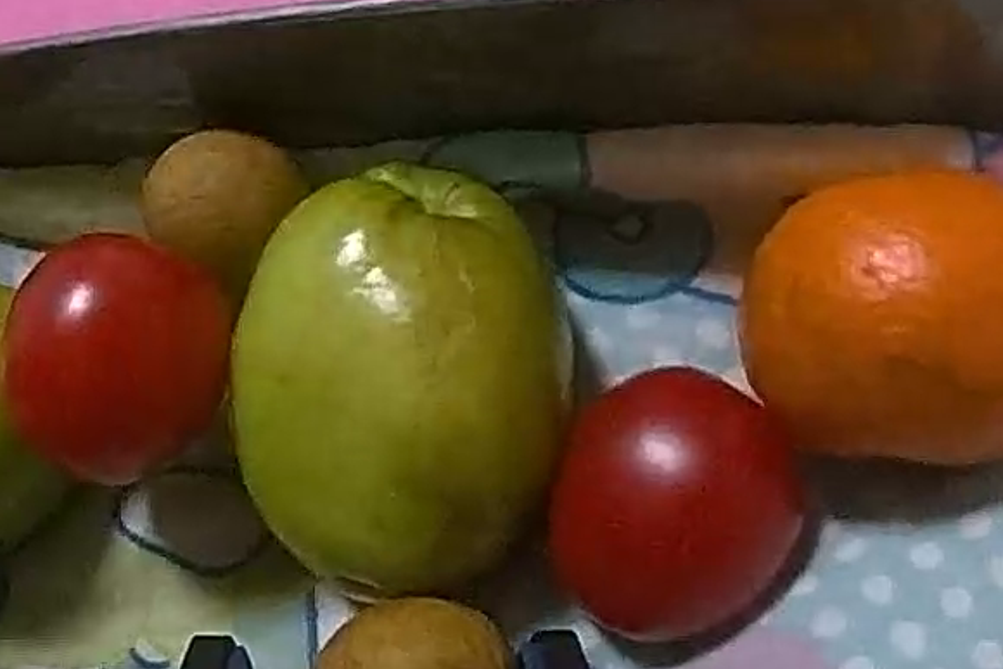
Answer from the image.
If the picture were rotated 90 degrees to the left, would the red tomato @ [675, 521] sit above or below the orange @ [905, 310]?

Below

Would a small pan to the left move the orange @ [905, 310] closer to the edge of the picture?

Yes

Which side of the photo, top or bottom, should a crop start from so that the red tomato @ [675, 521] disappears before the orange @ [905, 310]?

Bottom

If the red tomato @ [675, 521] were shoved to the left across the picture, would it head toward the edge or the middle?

The middle

